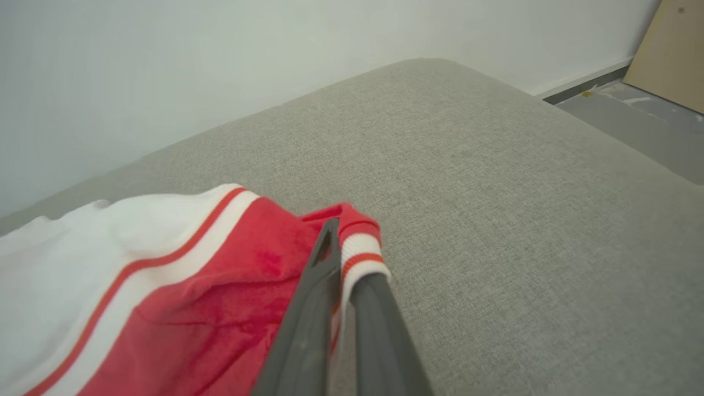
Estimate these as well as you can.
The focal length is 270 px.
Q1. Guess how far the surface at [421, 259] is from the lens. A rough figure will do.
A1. approx. 16 centimeters

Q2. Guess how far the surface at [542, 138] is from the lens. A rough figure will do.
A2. approx. 22 centimeters

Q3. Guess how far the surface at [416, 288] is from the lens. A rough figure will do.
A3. approx. 15 centimeters

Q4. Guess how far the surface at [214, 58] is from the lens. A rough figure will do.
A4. approx. 42 centimeters

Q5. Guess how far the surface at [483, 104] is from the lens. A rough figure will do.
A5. approx. 27 centimeters

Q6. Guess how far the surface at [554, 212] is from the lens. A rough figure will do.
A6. approx. 17 centimeters

